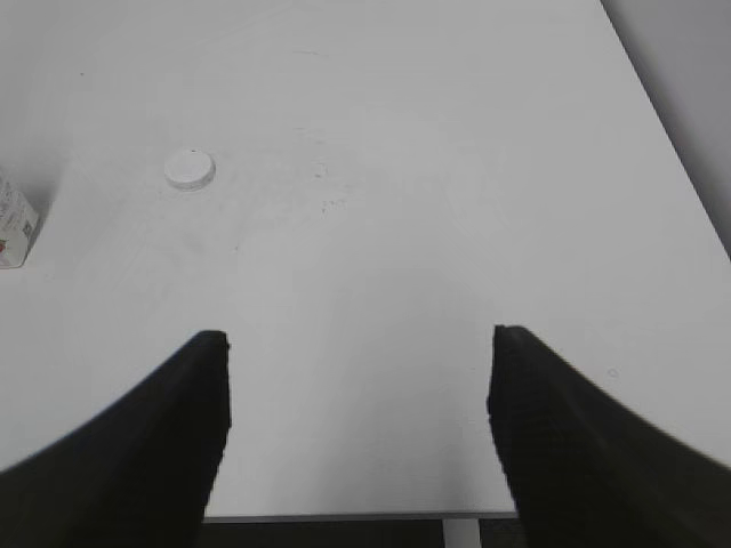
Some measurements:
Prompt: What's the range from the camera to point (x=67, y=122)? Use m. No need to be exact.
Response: 0.50 m

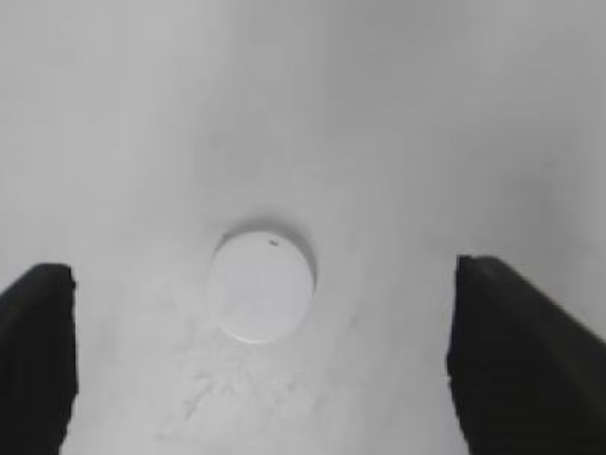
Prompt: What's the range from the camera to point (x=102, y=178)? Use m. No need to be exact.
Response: 0.26 m

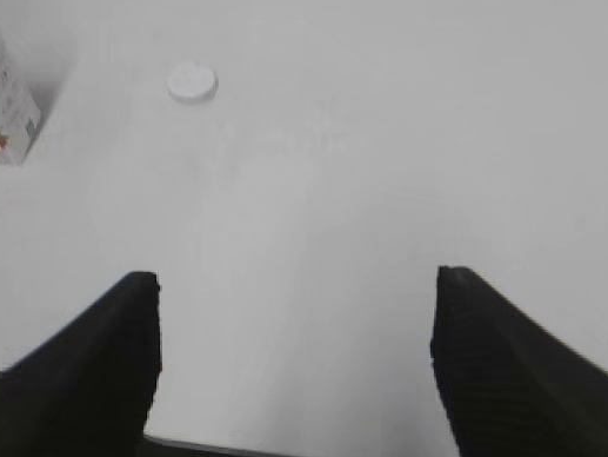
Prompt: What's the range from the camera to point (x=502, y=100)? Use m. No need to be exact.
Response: 0.46 m

